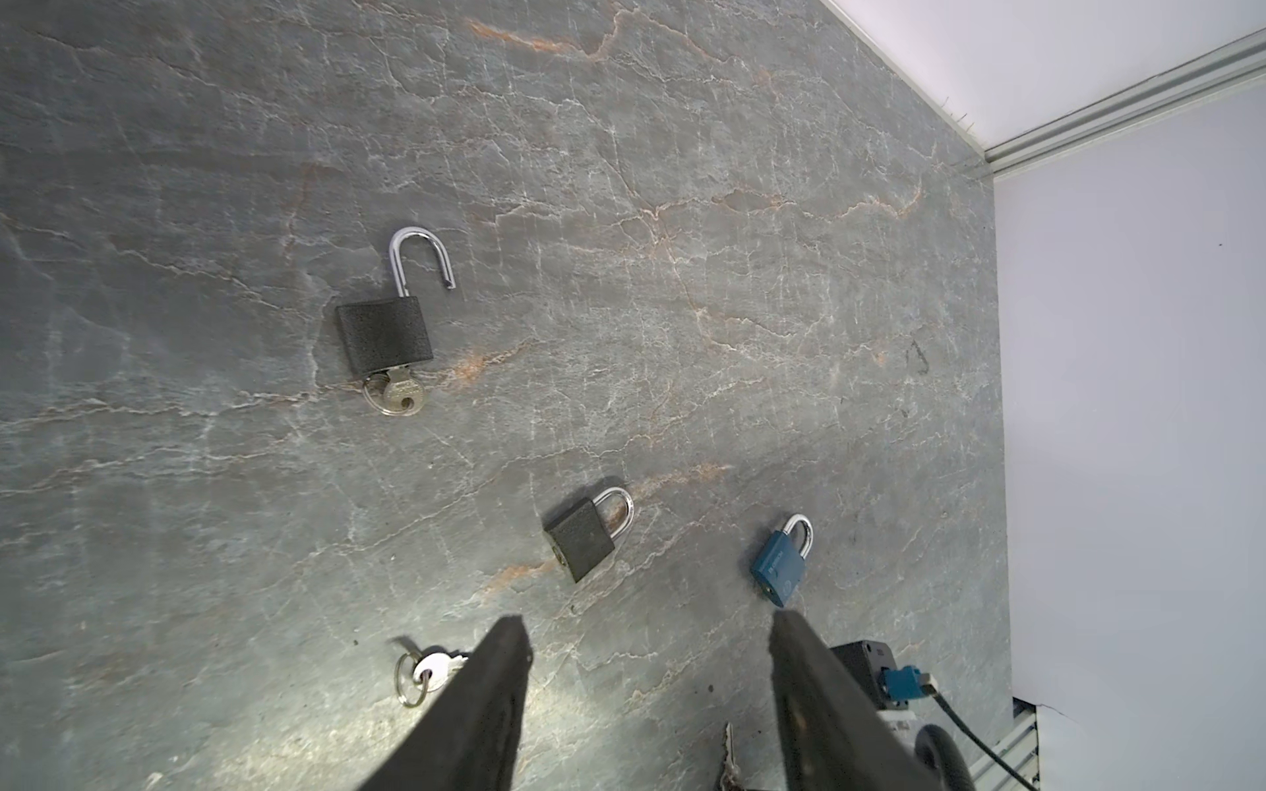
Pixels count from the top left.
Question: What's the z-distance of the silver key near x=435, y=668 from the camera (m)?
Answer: The silver key near x=435, y=668 has a depth from the camera of 0.203 m.

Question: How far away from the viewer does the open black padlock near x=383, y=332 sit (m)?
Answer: The open black padlock near x=383, y=332 is at a depth of 0.191 m.

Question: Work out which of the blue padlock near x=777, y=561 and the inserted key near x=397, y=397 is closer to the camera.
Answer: The blue padlock near x=777, y=561 and the inserted key near x=397, y=397 differ in depth, and the closer of them is the inserted key.

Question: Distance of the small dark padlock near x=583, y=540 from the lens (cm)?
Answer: The distance from the camera to the small dark padlock near x=583, y=540 is 23.6 cm.

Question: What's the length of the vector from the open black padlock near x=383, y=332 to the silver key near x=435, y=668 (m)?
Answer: The Euclidean distance from the open black padlock near x=383, y=332 to the silver key near x=435, y=668 measures 0.144 m.

